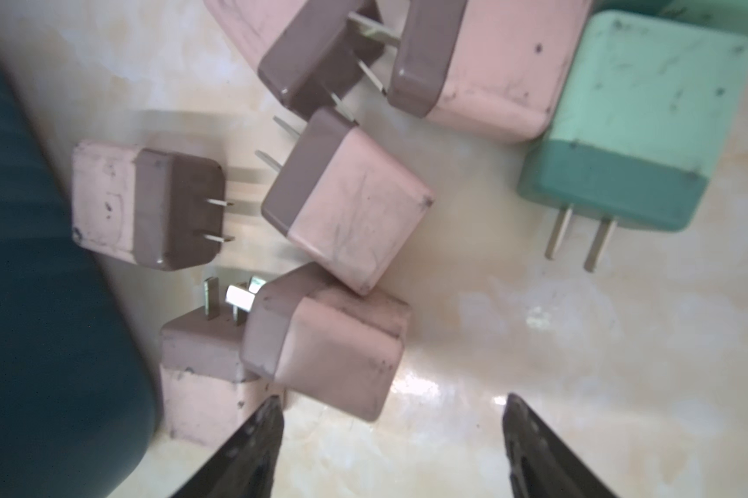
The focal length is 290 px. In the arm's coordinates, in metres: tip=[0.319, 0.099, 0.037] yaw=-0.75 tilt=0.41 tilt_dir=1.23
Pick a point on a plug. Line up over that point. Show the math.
Plug: pixel (621, 164)
Where the gripper would land: (408, 381)
Offset right in the image ≈ 0.059 m
Offset up in the image ≈ 0.074 m
Image right, in the arm's axes = (cos(yaw), sin(yaw)) = (cos(-0.75), sin(-0.75)) = (0.732, -0.682)
Image up, in the arm's axes = (-sin(yaw), cos(yaw)) = (0.682, 0.732)
Move = offset right × image right + offset up × image up = 0.059 × (0.732, -0.682) + 0.074 × (0.682, 0.732) = (0.094, 0.014) m
Goal = tip + move = (0.319, 0.099) + (0.094, 0.014) = (0.413, 0.113) m
Distance to move = √(0.094² + 0.014²) = 0.095 m
Lined up before moving (within 0.02 m)? 0.095 ≥ 0.02, so no
